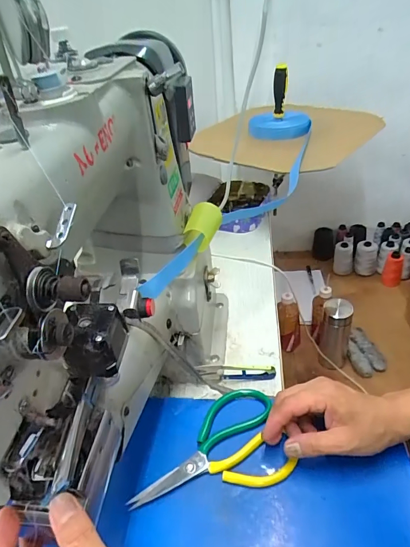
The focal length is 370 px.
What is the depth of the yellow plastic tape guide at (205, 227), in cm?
46.0
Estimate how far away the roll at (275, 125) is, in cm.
82.1
